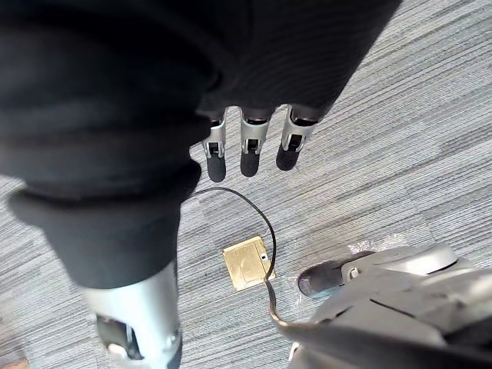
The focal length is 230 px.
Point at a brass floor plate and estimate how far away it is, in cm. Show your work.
Position in the image: (247, 259)
Edges: (241, 243), (255, 284)
Span in pixels = √((255 − 241)² + (284 − 243)²) = 43 px
True span ≈ 10.9 cm
Distance from the camera = focal length × true span / span in pixels = 230 × 10.9 / 43 = 58.3 cm
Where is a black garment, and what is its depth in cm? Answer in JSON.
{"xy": [106, 81], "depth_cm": 4.2}
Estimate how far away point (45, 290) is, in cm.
73.2
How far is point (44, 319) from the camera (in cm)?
72.2
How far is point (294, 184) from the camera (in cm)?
58.2
